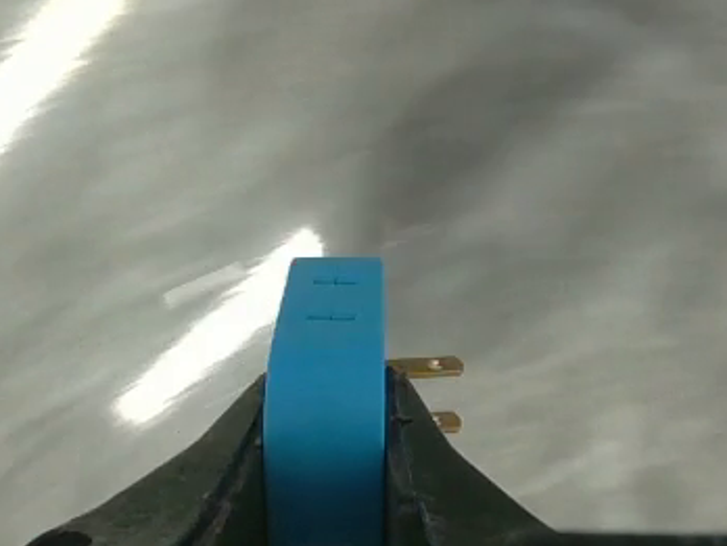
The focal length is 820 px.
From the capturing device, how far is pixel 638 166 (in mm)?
178

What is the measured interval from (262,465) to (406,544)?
0.04m

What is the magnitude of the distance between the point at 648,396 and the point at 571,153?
7.0 centimetres

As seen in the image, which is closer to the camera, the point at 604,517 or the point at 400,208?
the point at 400,208

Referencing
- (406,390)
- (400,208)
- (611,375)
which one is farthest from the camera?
(611,375)

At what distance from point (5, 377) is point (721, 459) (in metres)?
0.19

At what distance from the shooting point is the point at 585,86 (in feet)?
0.56

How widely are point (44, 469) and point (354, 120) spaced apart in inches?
5.14

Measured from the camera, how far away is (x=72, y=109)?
0.17m

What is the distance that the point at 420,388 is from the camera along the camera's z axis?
8.17 inches

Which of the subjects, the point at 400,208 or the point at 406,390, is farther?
the point at 400,208

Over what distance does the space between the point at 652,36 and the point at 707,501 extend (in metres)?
0.13

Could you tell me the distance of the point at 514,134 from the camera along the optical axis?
0.576 ft

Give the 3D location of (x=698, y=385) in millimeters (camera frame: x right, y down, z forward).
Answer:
(84, 28, 206)

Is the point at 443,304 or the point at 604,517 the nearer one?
the point at 443,304

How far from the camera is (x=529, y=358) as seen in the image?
0.20 meters

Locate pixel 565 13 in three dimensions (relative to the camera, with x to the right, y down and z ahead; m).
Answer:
(0.040, -0.051, 0.163)

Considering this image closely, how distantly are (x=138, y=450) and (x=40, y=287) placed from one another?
0.173 feet

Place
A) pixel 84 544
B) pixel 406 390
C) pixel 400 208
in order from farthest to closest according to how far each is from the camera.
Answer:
1. pixel 400 208
2. pixel 406 390
3. pixel 84 544

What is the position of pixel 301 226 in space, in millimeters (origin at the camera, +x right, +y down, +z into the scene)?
(-14, -10, 187)

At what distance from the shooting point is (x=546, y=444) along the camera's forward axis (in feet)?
0.71

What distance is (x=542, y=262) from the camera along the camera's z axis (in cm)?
19.0

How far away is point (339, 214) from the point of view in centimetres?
18.5
